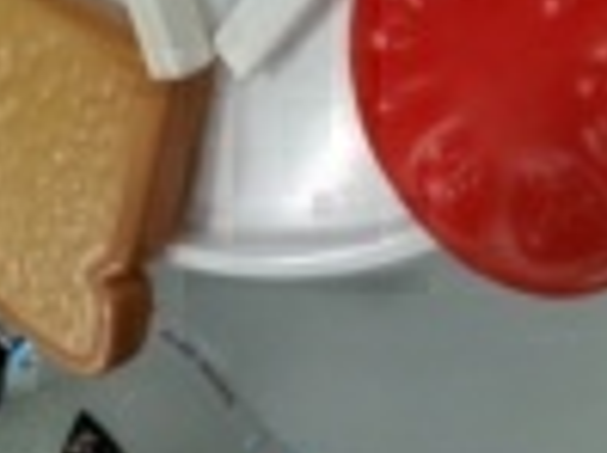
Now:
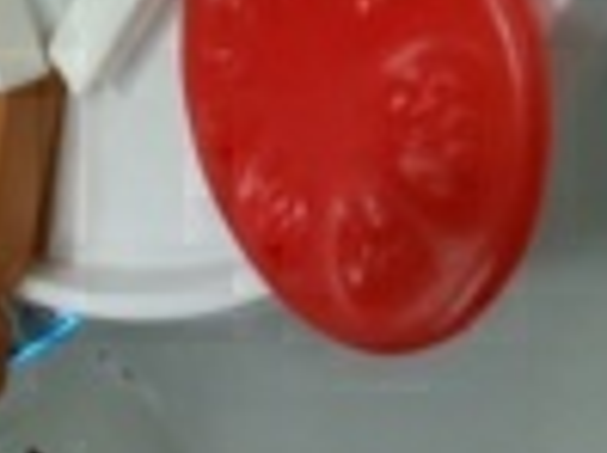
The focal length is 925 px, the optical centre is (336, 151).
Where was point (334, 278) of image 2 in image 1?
[512, 235]
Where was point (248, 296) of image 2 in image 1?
[405, 254]
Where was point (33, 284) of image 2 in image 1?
[173, 249]
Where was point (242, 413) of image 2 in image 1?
[306, 366]
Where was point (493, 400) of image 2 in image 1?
[557, 345]
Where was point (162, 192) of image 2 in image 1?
[307, 164]
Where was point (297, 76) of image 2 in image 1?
[478, 63]
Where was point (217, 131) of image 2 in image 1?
[388, 111]
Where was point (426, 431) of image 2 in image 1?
[490, 375]
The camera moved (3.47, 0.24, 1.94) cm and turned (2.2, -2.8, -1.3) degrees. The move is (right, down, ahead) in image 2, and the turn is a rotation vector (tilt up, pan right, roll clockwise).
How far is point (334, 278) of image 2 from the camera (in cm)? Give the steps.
In image 1: (512, 235)
Lens distortion: small
Without the rotation = (512, 235) rotated by (-2.2, 2.8, 1.3) degrees = (558, 277)
Parallax in x = 558 - 334 = 224 px
Pixels from centre = 558 - 336 = 222 px
Depth = (focal length × move right - pixels from centre × move ahead) / parallax = (925 × 3.47 - 222 × 1.94) / 224 = (3209.75 - 430.68) / 224 = 2779.07 / 224 = 12.4 cm
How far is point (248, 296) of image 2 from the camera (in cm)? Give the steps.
In image 1: (405, 254)
Lens distortion: small
Without the rotation = (405, 254) rotated by (-2.2, 2.8, 1.3) degrees = (448, 293)
Parallax in x = 448 - 248 = 200 px
Pixels from centre = 448 - 336 = 112 px
Depth = (focal length × move right - pixels from centre × move ahead) / parallax = (925 × 3.47 - 112 × 1.94) / 200 = (3209.75 - 217.28) / 200 = 2992.47 / 200 = 15.0 cm
